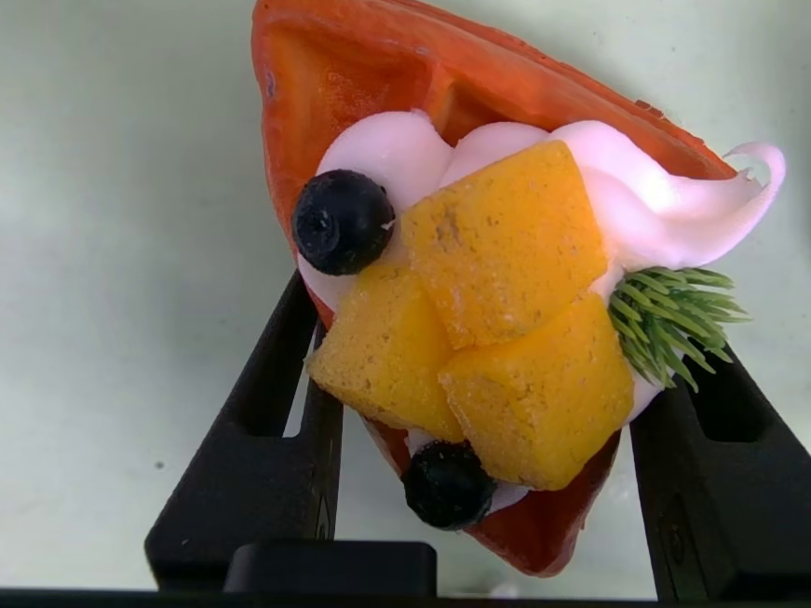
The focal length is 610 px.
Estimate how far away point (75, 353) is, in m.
0.14
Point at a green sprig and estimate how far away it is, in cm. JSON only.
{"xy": [665, 311], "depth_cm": 8.0}
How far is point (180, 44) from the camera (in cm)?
12.8
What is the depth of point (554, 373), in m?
0.07
